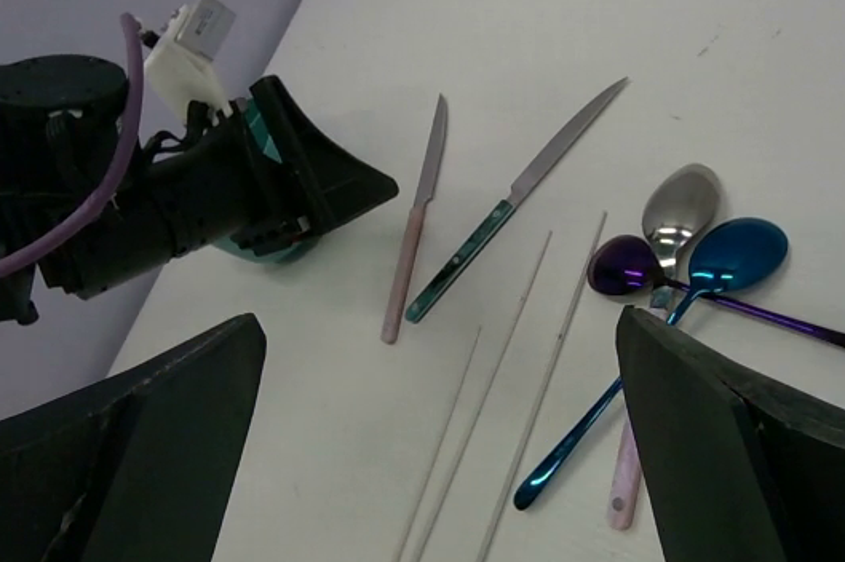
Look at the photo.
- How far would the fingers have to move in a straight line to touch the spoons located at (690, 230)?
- 23.1 cm
